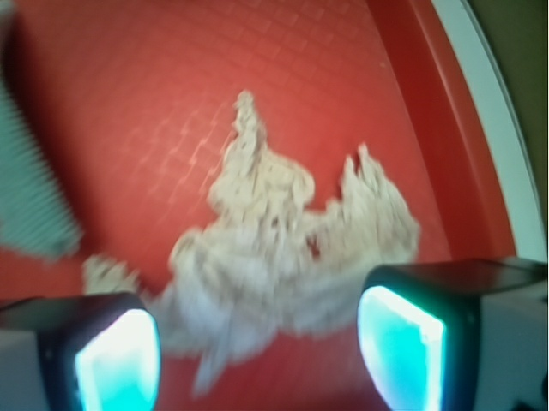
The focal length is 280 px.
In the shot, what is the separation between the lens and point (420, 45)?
10.0 cm

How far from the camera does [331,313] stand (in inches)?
3.72

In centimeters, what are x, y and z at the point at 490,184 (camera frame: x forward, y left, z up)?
(9.8, -8.5, 0.9)

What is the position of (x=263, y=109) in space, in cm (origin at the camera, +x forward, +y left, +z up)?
(10.5, -0.1, 3.7)

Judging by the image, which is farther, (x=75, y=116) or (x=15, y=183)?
(x=75, y=116)

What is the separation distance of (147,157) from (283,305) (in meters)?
0.070

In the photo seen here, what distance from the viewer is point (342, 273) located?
0.095 metres

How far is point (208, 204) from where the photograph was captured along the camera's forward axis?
10.2cm

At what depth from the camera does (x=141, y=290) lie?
0.099m

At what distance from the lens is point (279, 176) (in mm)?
99

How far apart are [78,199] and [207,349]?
0.071 m

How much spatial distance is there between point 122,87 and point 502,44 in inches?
6.85

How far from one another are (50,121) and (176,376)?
0.342 feet

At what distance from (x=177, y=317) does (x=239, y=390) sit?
3.8cm

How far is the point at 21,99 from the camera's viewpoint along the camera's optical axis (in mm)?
98

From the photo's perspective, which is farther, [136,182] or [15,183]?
[136,182]

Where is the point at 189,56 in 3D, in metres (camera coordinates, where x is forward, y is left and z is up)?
(0.103, 0.027, 0.057)

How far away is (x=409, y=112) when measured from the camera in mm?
109

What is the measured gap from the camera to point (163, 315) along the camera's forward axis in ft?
0.303

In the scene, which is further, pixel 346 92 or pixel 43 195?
pixel 346 92
